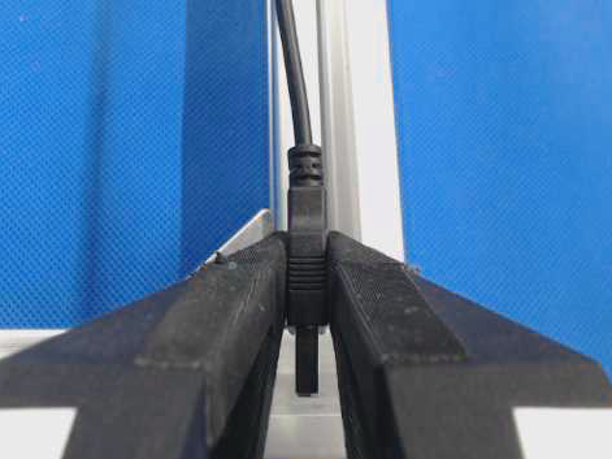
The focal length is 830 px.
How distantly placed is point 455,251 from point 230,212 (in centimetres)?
6.2

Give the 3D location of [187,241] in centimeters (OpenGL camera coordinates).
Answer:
(-3.1, -0.3, -21.4)

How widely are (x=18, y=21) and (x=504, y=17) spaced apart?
0.478 ft

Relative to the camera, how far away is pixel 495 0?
261 mm

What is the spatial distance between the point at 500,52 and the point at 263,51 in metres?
0.074

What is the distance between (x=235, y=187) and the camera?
222mm

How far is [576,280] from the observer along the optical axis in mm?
230

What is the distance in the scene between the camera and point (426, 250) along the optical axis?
22.6 centimetres

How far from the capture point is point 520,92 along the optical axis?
250 millimetres

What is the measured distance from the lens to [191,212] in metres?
0.217

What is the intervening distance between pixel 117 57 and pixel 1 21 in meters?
0.034

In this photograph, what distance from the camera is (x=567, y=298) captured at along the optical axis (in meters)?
0.228

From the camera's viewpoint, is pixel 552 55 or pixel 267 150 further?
pixel 552 55

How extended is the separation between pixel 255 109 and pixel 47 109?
0.184 feet

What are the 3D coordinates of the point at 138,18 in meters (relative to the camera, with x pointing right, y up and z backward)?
(-0.048, 0.060, -0.236)

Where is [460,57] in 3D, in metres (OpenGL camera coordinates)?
(0.047, 0.052, -0.251)

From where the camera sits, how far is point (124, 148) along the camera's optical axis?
0.221 meters

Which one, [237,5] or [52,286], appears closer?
[52,286]

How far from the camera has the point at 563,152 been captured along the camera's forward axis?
0.245 metres

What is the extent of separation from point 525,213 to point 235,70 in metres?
0.092

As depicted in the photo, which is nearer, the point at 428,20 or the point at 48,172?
the point at 48,172
